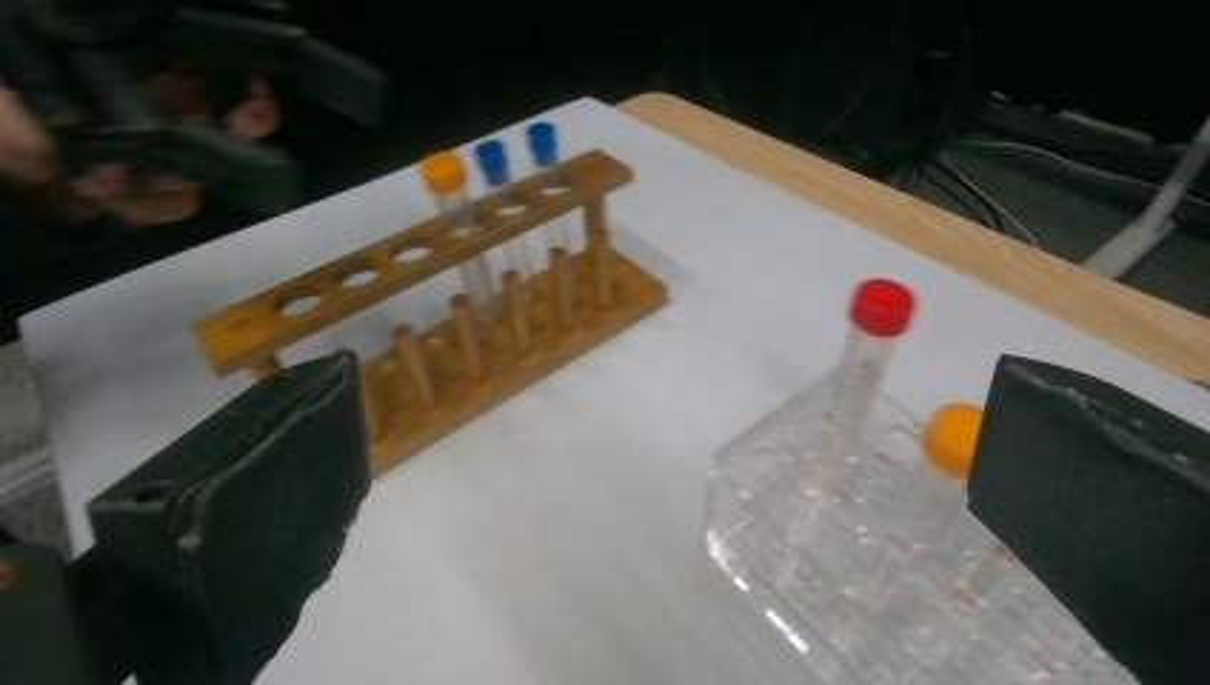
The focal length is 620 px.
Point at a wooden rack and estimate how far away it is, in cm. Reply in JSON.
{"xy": [455, 366], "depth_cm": 35.3}
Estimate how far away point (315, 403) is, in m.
0.07
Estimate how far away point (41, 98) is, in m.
0.21
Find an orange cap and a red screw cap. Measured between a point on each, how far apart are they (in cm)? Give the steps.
Orange cap: pixel (951, 435), depth ≈ 17.9 cm
Red screw cap: pixel (883, 303), depth ≈ 21.1 cm
Offset in the image plane ≈ 4.0 cm
Depth offset = 21.1 - 17.9 = 3.2 cm
Distance = sqrt(offset in the image plane^2 + depth offset^2) = sqrt(4.0^2 + 3.2^2) = 5.1 cm
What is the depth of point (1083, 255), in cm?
140.0
